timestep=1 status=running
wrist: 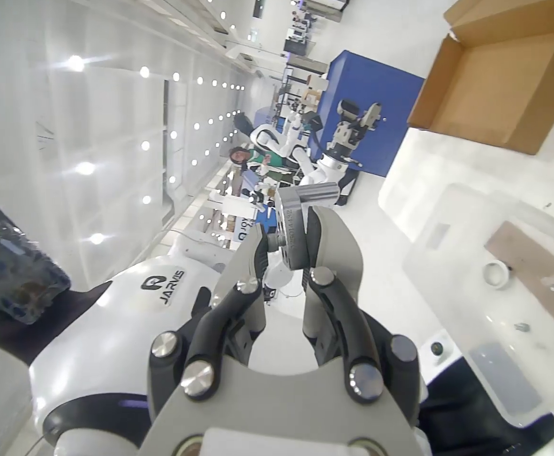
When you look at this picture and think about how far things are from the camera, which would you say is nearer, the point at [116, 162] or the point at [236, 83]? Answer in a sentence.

Of the two, the point at [116, 162] and the point at [236, 83], the one nearest the camera is the point at [116, 162].

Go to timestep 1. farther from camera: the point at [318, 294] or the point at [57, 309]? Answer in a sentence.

Of the point at [318, 294] and the point at [57, 309], the one with the larger depth is the point at [57, 309].

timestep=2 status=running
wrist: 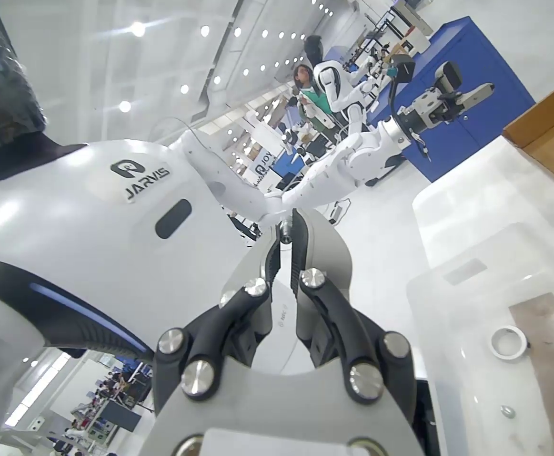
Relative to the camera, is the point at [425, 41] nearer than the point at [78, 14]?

yes

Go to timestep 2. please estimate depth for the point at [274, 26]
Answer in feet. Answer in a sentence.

The point at [274, 26] is at a depth of 17.9 feet.

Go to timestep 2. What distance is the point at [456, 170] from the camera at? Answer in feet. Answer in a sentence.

Along the camera's viewing axis, the point at [456, 170] is 2.0 feet out.

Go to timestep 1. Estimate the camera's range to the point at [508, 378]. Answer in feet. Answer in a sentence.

Along the camera's viewing axis, the point at [508, 378] is 1.0 feet out.

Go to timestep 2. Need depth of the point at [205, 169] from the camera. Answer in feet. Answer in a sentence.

Along the camera's viewing axis, the point at [205, 169] is 1.6 feet out.

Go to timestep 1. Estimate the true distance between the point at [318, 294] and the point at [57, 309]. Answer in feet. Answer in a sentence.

The estimated distance from the point at [57, 309] to the point at [318, 294] is 1.4 feet.

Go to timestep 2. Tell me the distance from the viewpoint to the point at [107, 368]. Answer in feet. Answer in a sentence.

The distance from the camera to the point at [107, 368] is 14.5 feet.

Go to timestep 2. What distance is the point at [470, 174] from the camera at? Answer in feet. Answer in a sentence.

The point at [470, 174] sits 1.8 feet from the camera.

